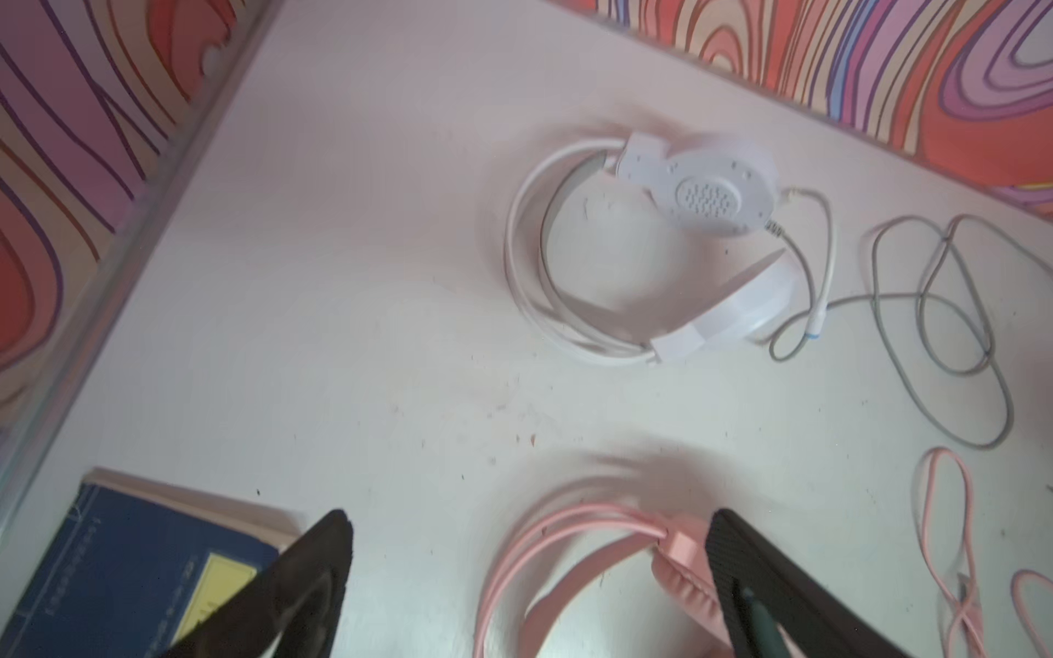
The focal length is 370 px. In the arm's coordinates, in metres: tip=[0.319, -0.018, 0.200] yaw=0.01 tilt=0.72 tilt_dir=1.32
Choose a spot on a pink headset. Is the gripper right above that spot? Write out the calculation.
Pink headset: pixel (678, 565)
Where the gripper would land: (469, 456)
Gap right in the picture: about 0.131 m
Gap up in the picture: about -0.061 m
Picture right, in the arm's axes = (cos(yaw), sin(yaw)) = (cos(0.01), sin(0.01)) = (1.000, 0.010)
Picture up, in the arm's axes = (-sin(yaw), cos(yaw)) = (-0.010, 1.000)
Move = gap right * picture right + gap up * picture up = 0.131 * (1.000, 0.010) + (-0.061) * (-0.010, 1.000) = (0.132, -0.060) m
New position = tip + move = (0.319, -0.018) + (0.132, -0.060) = (0.451, -0.078) m
Length of the move = sqrt(0.132^2 + (-0.060)^2) = 0.145 m
Lined up (within 0.02 m)? 0.145 >= 0.02, so no
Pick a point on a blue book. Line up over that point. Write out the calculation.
Blue book: pixel (148, 560)
Where the gripper would land: (469, 456)
Gap right in the picture: about -0.191 m
Gap up in the picture: about -0.049 m
Picture right, in the arm's axes = (cos(yaw), sin(yaw)) = (cos(0.01), sin(0.01)) = (1.000, 0.010)
Picture up, in the arm's axes = (-sin(yaw), cos(yaw)) = (-0.010, 1.000)
Move = gap right * picture right + gap up * picture up = -0.191 * (1.000, 0.010) + (-0.049) * (-0.010, 1.000) = (-0.191, -0.051) m
New position = tip + move = (0.319, -0.018) + (-0.191, -0.051) = (0.128, -0.069) m
Length of the move = sqrt((-0.191)^2 + (-0.051)^2) = 0.198 m
Lined up to begin with (within 0.02 m)? 0.198 >= 0.02, so no
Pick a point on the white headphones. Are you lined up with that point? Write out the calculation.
White headphones: pixel (707, 181)
Where the gripper would land: (469, 456)
Gap right in the picture: about 0.179 m
Gap up in the picture: about 0.197 m
Picture right, in the arm's axes = (cos(yaw), sin(yaw)) = (cos(0.01), sin(0.01)) = (1.000, 0.010)
Picture up, in the arm's axes = (-sin(yaw), cos(yaw)) = (-0.010, 1.000)
Move = gap right * picture right + gap up * picture up = 0.179 * (1.000, 0.010) + 0.197 * (-0.010, 1.000) = (0.177, 0.199) m
New position = tip + move = (0.319, -0.018) + (0.177, 0.199) = (0.496, 0.181) m
Length of the move = sqrt(0.177^2 + 0.199^2) = 0.266 m
Lined up (within 0.02 m)? 0.266 >= 0.02, so no
